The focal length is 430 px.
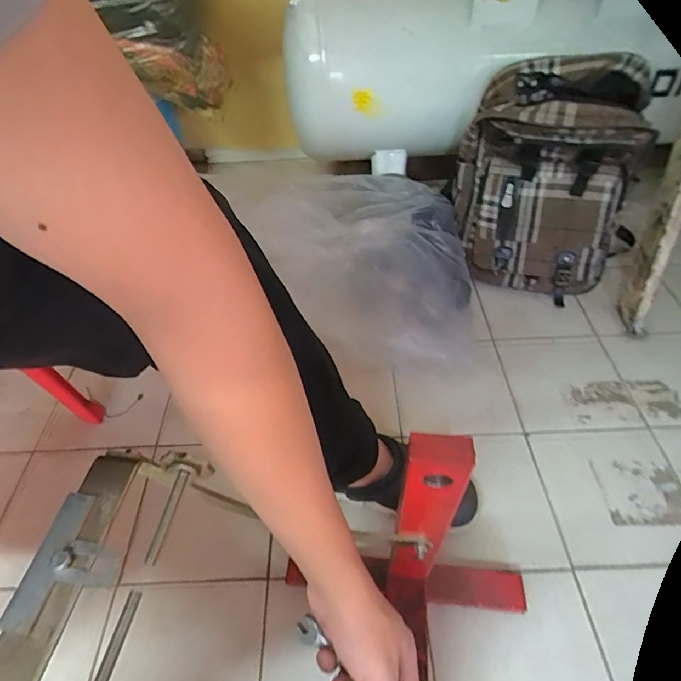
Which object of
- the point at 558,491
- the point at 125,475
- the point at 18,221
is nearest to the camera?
the point at 18,221

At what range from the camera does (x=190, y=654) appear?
504 millimetres

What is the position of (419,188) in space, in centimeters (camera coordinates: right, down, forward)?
(15.7, -30.2, 85.5)

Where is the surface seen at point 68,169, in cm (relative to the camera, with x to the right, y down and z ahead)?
(-9.9, -6.2, 15.6)

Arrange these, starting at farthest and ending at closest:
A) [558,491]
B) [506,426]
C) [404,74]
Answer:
[404,74] > [506,426] > [558,491]

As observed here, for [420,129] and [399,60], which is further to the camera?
[420,129]

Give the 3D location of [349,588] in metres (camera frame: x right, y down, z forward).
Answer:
(0.006, 0.169, 0.293)

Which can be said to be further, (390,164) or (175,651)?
(390,164)

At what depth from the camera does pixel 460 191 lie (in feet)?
2.861

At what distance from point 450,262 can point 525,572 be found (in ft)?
1.615

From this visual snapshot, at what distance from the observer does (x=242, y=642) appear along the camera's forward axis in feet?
1.694

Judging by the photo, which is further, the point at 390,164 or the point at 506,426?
the point at 390,164

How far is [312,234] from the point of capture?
26.39 inches

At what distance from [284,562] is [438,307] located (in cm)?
47.7

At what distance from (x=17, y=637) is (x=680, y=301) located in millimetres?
1020

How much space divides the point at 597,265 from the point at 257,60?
1019mm

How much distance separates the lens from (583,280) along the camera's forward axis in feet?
2.615

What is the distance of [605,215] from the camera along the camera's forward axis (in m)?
0.758

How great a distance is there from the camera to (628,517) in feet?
1.901

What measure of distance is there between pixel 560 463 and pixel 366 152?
687mm

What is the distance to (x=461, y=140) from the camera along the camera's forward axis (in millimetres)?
833

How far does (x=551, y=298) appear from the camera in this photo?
830 mm

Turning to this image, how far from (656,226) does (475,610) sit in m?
0.659
